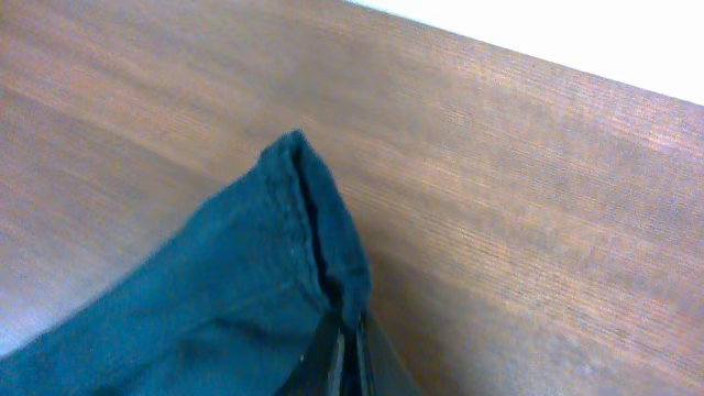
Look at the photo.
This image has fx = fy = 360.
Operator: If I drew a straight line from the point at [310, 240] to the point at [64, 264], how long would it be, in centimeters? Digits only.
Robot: 16.2
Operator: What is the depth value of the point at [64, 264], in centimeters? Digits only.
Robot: 22.3
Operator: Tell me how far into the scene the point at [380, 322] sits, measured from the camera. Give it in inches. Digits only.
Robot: 7.5
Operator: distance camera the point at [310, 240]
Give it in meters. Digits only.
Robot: 0.194
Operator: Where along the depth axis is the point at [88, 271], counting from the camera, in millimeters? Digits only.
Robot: 219
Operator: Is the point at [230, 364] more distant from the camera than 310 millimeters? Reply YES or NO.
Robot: NO
